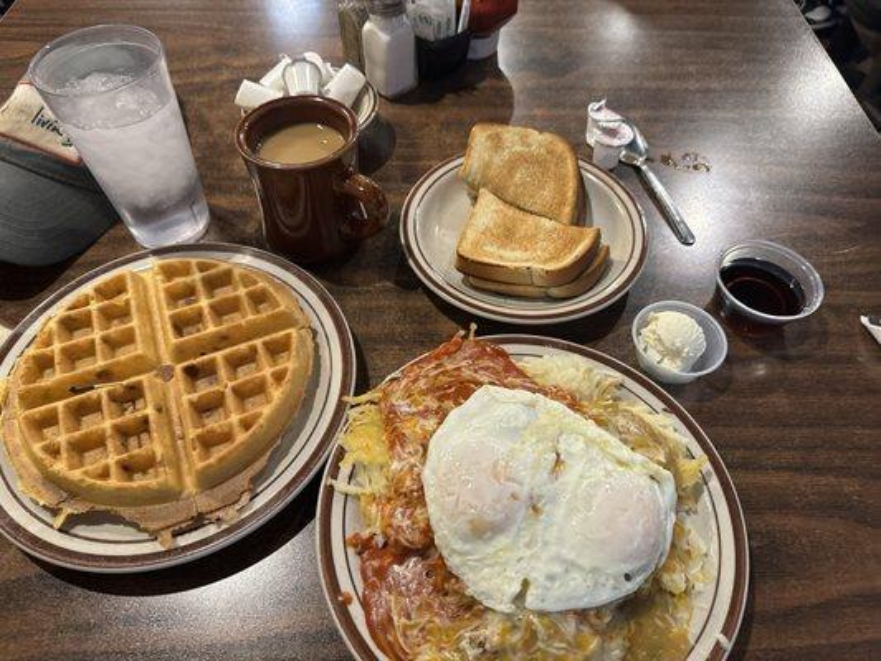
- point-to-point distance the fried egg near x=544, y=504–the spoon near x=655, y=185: 329 mm
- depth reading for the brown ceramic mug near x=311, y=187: 521 mm
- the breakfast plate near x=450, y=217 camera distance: 612 mm
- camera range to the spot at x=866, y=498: 482 mm
